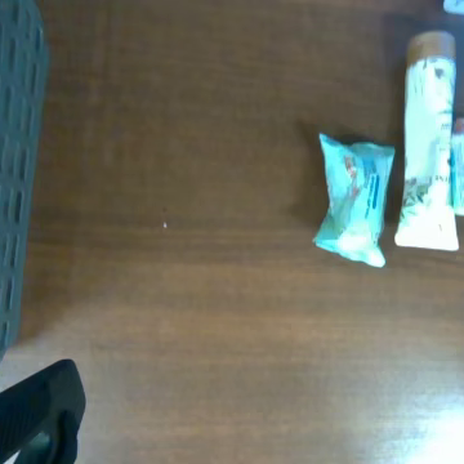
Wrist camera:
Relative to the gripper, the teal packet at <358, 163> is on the right.
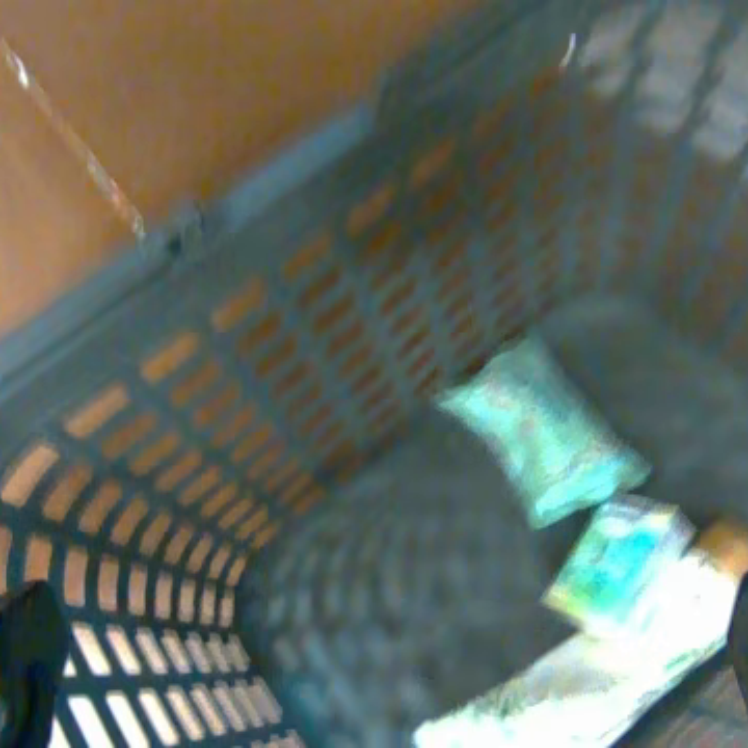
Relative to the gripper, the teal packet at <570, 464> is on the right.
